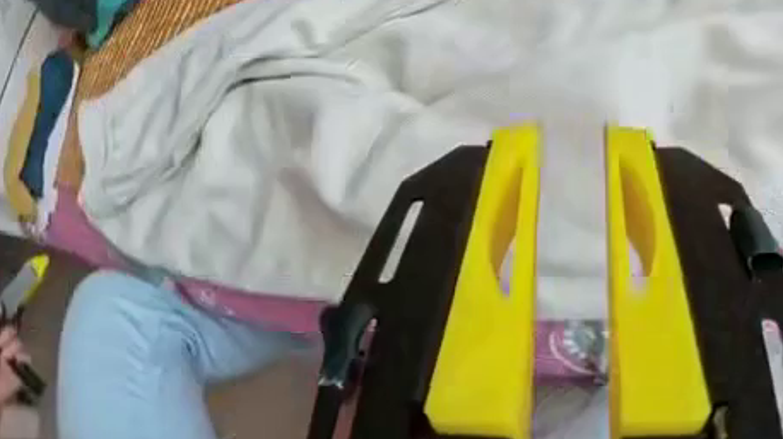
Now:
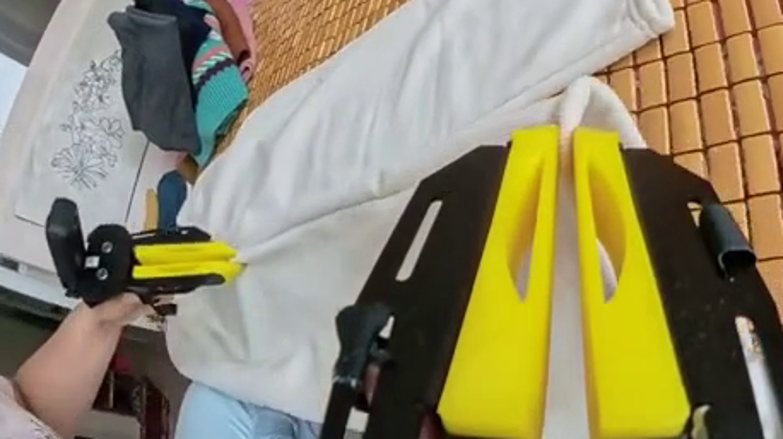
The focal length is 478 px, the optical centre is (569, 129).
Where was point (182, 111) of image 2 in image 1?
out of view
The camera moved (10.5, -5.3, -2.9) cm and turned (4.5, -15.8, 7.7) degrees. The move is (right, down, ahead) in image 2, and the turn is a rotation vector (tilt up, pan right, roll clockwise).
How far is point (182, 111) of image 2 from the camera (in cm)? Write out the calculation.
Match in image 1: out of view, so can't triangulate
Estimated depth ≈ 76.3 cm
